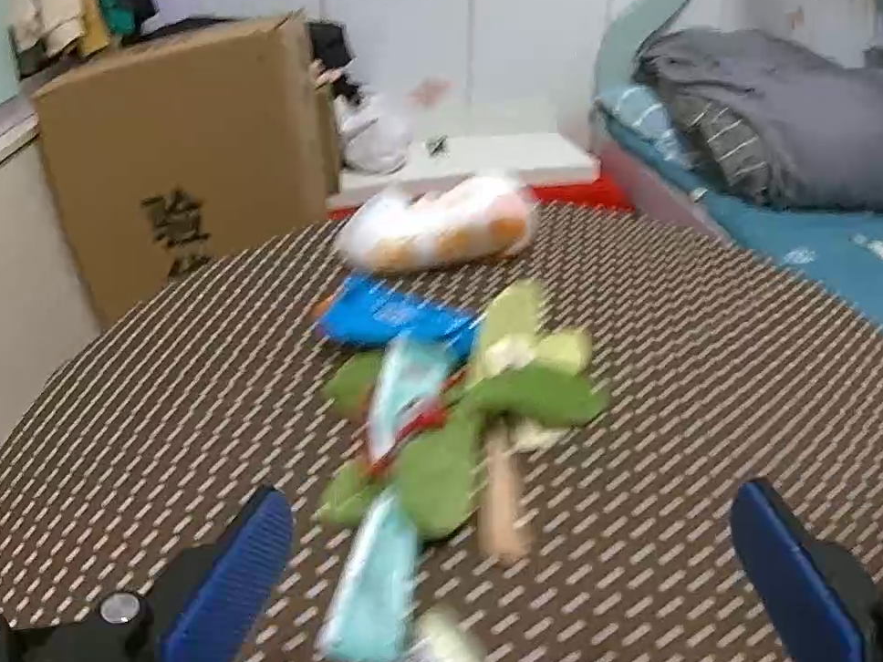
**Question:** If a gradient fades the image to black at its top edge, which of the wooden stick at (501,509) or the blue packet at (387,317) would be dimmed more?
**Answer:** the blue packet

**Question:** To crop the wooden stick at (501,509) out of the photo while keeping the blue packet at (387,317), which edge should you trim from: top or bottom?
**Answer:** bottom

